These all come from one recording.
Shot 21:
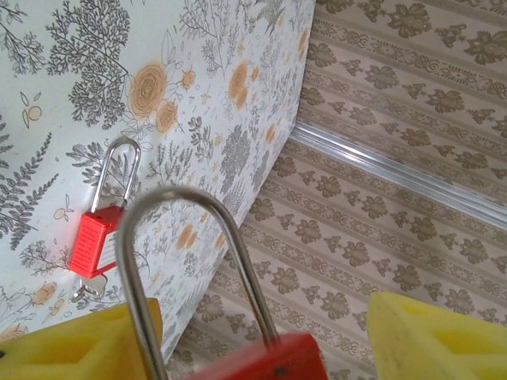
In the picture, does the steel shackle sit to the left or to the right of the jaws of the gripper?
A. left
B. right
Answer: A. left
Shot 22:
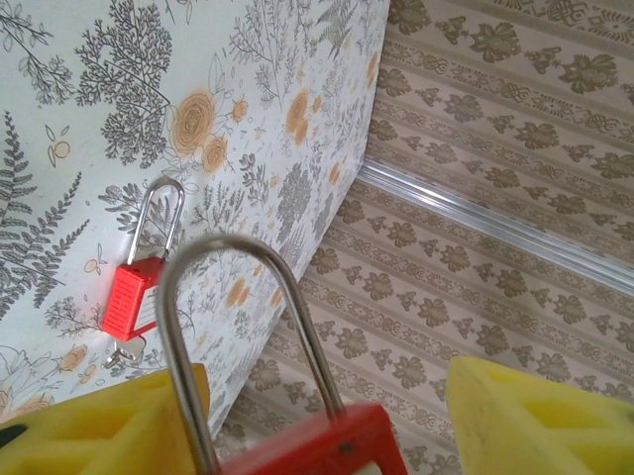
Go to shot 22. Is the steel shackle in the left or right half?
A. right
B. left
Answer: B. left
